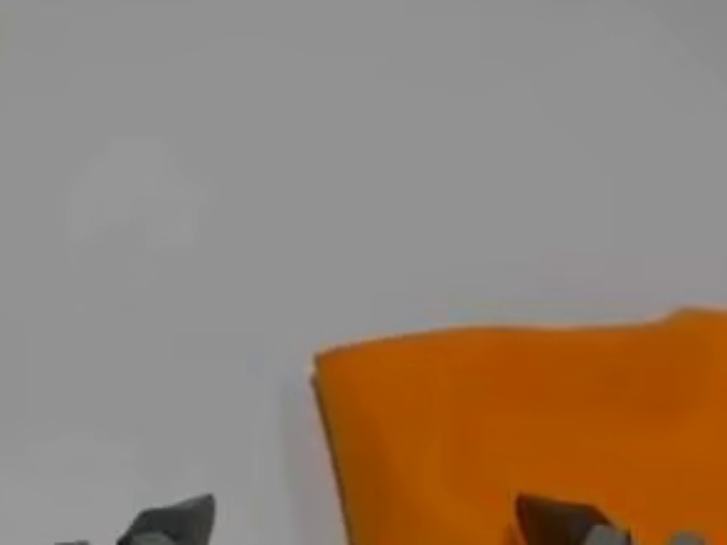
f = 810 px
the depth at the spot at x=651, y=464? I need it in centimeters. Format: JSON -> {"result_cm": 29.0}
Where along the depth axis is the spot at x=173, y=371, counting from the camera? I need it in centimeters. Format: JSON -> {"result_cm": 28.4}
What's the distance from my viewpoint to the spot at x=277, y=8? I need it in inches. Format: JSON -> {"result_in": 18.7}
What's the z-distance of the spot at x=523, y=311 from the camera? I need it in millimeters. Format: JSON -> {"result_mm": 348}
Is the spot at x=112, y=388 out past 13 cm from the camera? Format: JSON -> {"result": true}
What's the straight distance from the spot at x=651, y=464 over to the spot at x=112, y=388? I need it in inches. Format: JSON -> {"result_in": 7.6}
